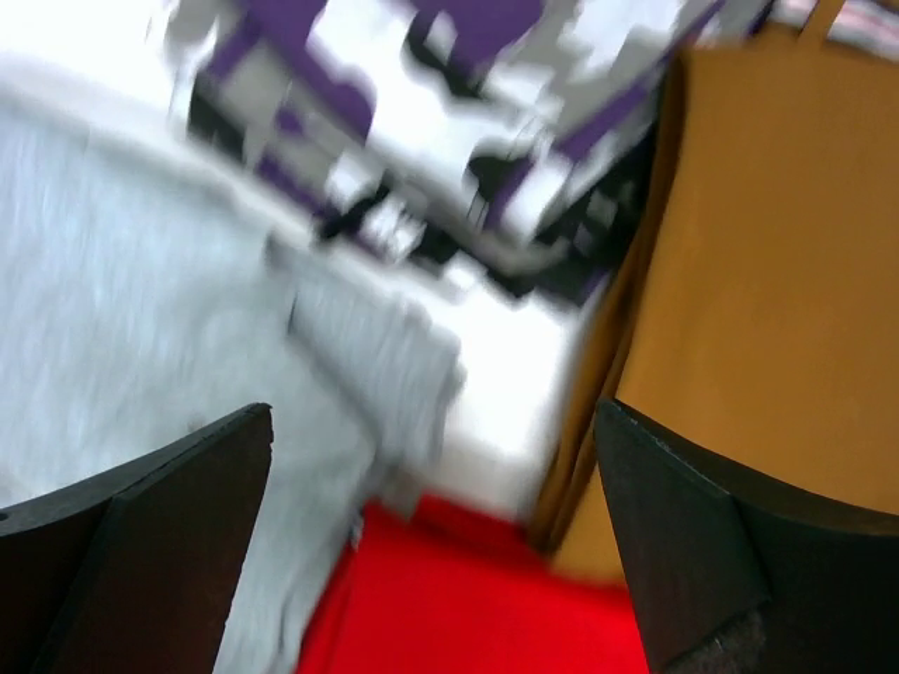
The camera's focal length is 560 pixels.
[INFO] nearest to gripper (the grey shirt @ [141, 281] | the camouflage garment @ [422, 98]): The camouflage garment.
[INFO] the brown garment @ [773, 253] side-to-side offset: 14.0 centimetres right.
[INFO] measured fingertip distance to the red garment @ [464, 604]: 15.0 centimetres.
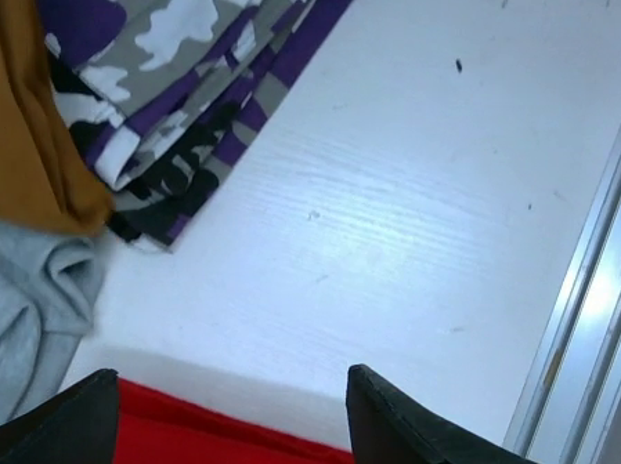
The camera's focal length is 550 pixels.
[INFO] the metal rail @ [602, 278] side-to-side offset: 22.9 centimetres right.
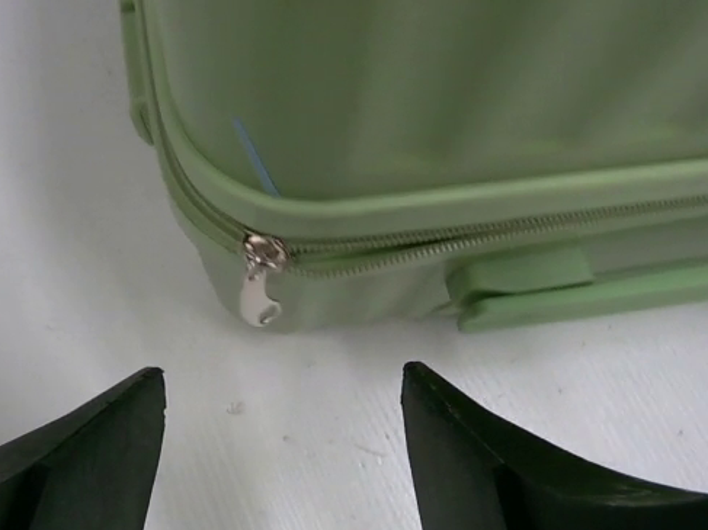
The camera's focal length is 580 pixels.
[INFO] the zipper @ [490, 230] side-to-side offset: 5.7 centimetres right.
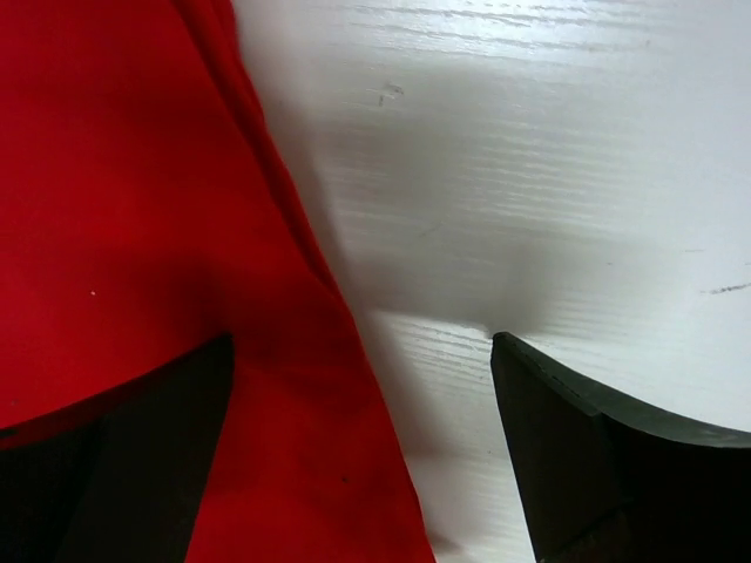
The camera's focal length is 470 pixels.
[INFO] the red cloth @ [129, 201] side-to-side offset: 7.0 centimetres left.
